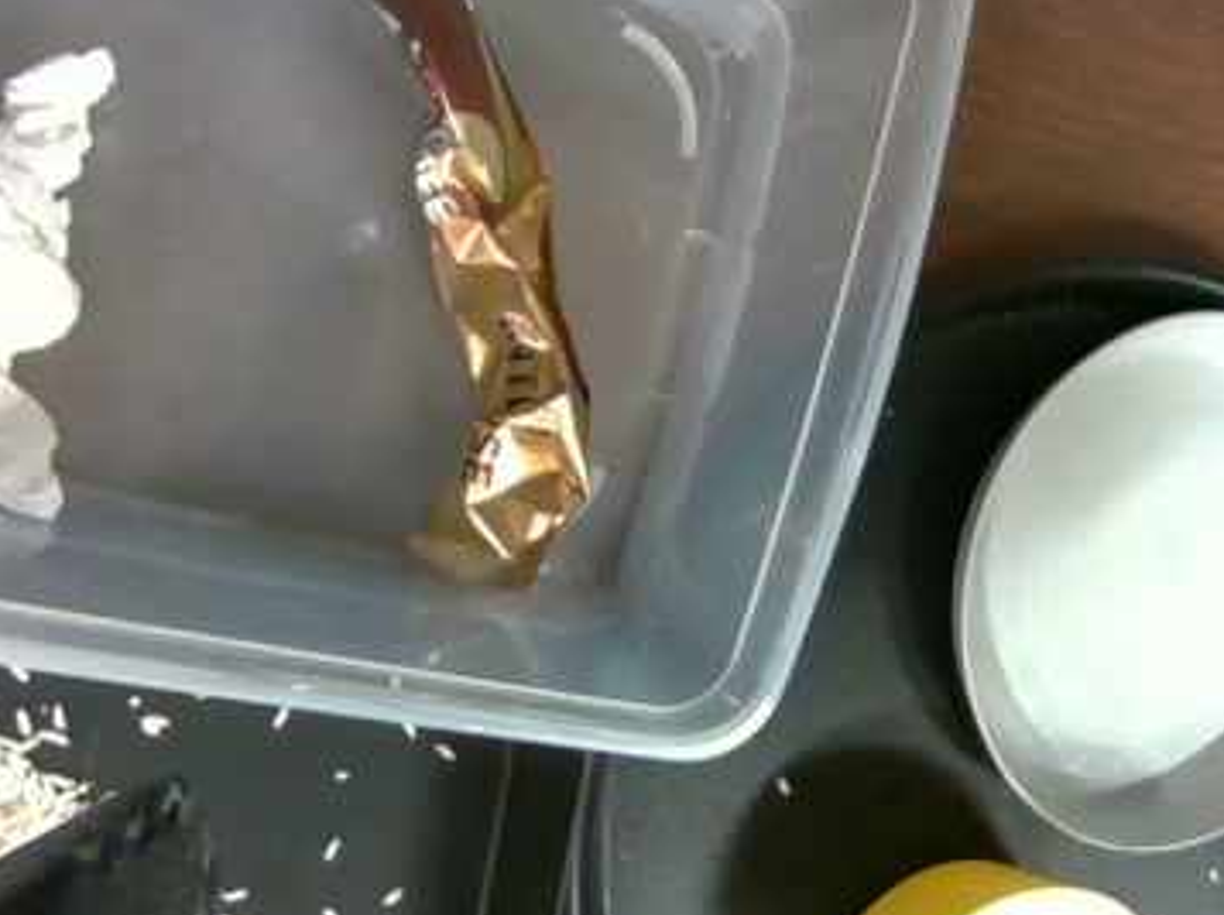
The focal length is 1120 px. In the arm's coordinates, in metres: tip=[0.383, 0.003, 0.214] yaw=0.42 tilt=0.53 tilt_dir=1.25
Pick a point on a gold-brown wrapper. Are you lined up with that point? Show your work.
Gold-brown wrapper: pixel (519, 491)
Going straight down, the gripper lands at: (463, 513)
Gap right in the picture ≈ 0.013 m
Gap up in the picture ≈ 0.005 m
Picture right, in the arm's axes = (cos(yaw), sin(yaw)) = (cos(0.42), sin(0.42)) = (0.913, 0.408)
Picture up, in the arm's axes = (-sin(yaw), cos(yaw)) = (-0.408, 0.913)
Move = gap right × picture right + gap up × picture up = 0.013 × (0.913, 0.408) + 0.005 × (-0.408, 0.913) = (0.010, 0.010) m
New position = tip + move = (0.383, 0.003) + (0.010, 0.010) = (0.393, 0.013) m
Distance to move = √(0.010² + 0.010²) = 0.014 m
Lined up (within 0.02 m)? 0.014 < 0.02, so yes
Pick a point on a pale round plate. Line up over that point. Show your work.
Pale round plate: pixel (1174, 570)
Going straight down, the gripper lands at: (463, 513)
Gap right in the picture ≈ 0.250 m
Gap up in the picture ≈ -0.035 m
Picture right, in the arm's axes = (cos(yaw), sin(yaw)) = (cos(0.42), sin(0.42)) = (0.913, 0.408)
Picture up, in the arm's axes = (-sin(yaw), cos(yaw)) = (-0.408, 0.913)
Move = gap right × picture right + gap up × picture up = 0.250 × (0.913, 0.408) + (-0.035) × (-0.408, 0.913) = (0.243, 0.070) m
New position = tip + move = (0.383, 0.003) + (0.243, 0.070) = (0.626, 0.073) m
Distance to move = √(0.243² + 0.070²) = 0.253 m
Lined up to begin with (within 0.02 m)? 0.253 ≥ 0.02, so no
